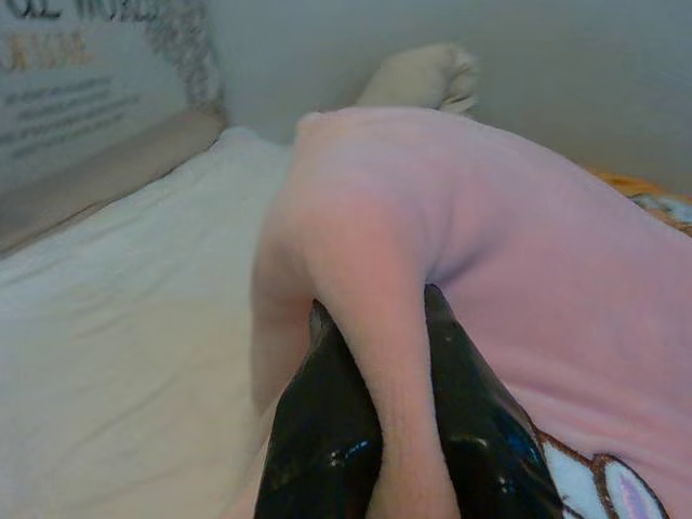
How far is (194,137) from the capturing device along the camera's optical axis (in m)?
0.983

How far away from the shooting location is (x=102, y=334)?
42.9 cm

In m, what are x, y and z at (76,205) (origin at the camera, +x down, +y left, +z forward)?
(-0.077, 0.401, 0.636)

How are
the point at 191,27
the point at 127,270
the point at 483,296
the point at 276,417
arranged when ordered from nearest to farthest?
the point at 276,417, the point at 483,296, the point at 127,270, the point at 191,27

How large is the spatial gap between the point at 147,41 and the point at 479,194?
2.912 feet

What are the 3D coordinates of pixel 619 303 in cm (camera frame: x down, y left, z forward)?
(1.3, -8.0, 12.9)

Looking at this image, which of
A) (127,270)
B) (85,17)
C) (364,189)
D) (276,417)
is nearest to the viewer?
(276,417)

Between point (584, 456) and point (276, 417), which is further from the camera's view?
point (584, 456)

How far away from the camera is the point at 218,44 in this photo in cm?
102.0

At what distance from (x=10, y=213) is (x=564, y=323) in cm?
63.0

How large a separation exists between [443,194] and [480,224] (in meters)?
0.015

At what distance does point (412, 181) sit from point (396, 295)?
0.044m

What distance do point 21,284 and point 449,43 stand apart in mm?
963

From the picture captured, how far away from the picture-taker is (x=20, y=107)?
52.9 centimetres

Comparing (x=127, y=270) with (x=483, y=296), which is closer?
(x=483, y=296)

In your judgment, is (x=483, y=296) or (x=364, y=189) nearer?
(x=364, y=189)

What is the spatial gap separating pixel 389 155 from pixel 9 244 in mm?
605

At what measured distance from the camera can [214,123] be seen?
3.611ft

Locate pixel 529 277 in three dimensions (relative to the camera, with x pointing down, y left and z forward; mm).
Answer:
(5, -49, 119)

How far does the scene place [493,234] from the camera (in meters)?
0.119

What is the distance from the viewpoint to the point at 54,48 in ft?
1.905

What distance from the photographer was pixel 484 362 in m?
0.065

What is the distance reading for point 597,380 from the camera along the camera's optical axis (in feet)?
0.371
